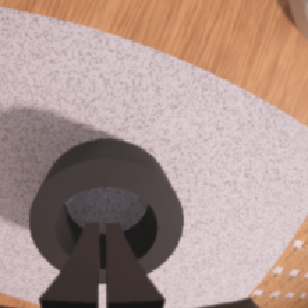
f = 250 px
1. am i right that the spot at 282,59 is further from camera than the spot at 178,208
Yes
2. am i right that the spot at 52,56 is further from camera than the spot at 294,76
No
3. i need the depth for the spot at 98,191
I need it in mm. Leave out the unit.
212
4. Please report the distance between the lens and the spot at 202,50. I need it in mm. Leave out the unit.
191
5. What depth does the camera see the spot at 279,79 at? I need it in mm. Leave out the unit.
212
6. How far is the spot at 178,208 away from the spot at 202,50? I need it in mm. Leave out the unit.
125
